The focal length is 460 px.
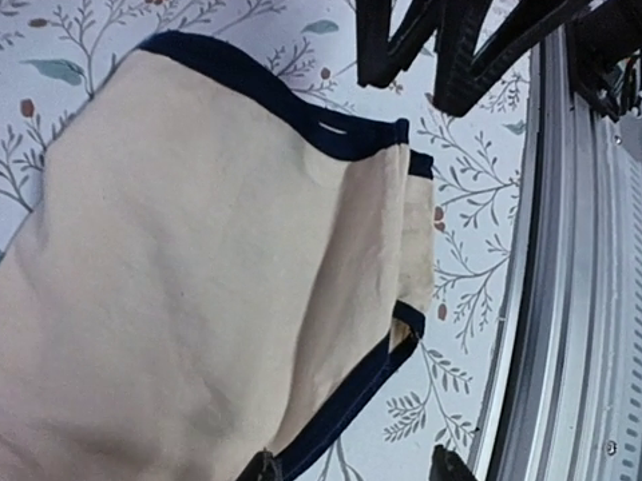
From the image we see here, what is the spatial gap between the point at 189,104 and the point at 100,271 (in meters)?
0.072

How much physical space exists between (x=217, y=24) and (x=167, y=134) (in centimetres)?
8.7

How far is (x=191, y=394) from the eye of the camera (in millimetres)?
145

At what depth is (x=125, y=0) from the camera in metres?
0.194

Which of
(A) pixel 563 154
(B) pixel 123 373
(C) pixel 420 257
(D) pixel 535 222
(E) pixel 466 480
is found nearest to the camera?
(E) pixel 466 480

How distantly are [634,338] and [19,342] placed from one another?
36.6 centimetres

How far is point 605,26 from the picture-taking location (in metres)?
0.354

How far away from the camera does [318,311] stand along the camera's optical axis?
0.172m

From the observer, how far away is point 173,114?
0.165 metres

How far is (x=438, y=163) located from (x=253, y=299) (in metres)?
0.136

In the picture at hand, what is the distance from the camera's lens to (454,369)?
20.5 centimetres

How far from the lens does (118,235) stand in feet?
0.482

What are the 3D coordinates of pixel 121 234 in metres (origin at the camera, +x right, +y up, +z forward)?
(-0.069, 0.002, 0.147)

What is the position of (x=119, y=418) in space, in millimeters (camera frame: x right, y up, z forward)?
(-65, -56, 128)

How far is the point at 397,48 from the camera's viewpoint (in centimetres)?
16.9

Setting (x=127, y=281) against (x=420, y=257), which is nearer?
(x=127, y=281)

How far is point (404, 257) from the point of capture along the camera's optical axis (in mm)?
202

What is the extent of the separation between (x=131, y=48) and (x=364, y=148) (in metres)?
0.120

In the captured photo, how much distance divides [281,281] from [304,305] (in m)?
0.013

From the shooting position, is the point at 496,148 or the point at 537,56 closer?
the point at 496,148

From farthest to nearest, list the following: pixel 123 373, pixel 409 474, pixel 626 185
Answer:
pixel 626 185, pixel 409 474, pixel 123 373

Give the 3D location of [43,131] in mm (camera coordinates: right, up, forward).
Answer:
(-114, 44, 161)

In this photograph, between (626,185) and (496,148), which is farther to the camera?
(626,185)
